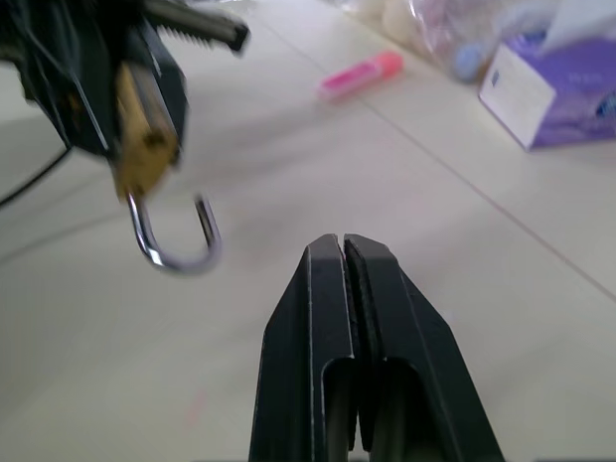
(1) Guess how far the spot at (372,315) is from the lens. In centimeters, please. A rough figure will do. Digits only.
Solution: 7
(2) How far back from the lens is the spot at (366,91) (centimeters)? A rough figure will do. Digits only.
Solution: 41
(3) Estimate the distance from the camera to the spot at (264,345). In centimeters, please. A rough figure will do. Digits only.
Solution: 6
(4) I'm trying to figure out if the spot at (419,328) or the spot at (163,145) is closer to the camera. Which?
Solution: spot at (419,328)
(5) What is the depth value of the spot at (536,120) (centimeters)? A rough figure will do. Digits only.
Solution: 33
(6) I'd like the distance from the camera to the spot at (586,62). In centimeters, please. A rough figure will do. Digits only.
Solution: 32
